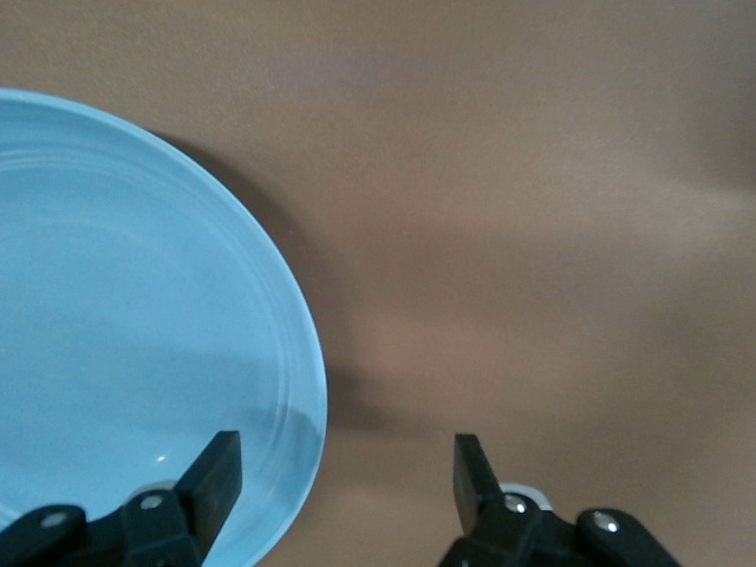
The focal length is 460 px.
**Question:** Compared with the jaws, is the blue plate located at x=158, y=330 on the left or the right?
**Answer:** left

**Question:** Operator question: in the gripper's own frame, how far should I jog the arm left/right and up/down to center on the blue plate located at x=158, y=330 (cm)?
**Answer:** left 7.4 centimetres, then up 4.1 centimetres

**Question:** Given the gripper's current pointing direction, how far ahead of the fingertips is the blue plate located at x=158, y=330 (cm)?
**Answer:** 1.6 centimetres

